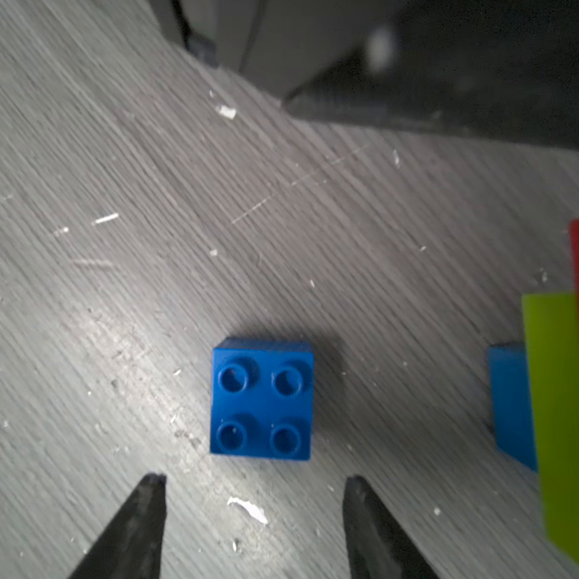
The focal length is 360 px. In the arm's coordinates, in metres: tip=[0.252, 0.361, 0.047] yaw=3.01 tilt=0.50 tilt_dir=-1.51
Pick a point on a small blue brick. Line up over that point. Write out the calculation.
Small blue brick: pixel (263, 388)
Where the gripper would land: (276, 471)
Gap right in the picture ~ -0.004 m
Gap up in the picture ~ 0.023 m
Picture right, in the arm's axes = (cos(yaw), sin(yaw)) = (cos(3.01), sin(3.01)) = (-0.991, 0.131)
Picture up, in the arm's axes = (-sin(yaw), cos(yaw)) = (-0.131, -0.991)
Move = gap right * picture right + gap up * picture up = -0.004 * (-0.991, 0.131) + 0.023 * (-0.131, -0.991) = (0.001, -0.023) m
Target = tip + move = (0.252, 0.361) + (0.001, -0.023) = (0.253, 0.338) m
Distance to move = sqrt(0.001**2 + (-0.023)**2) = 0.023 m
Already lined up (within 0.02 m)? 0.023 >= 0.02, so no
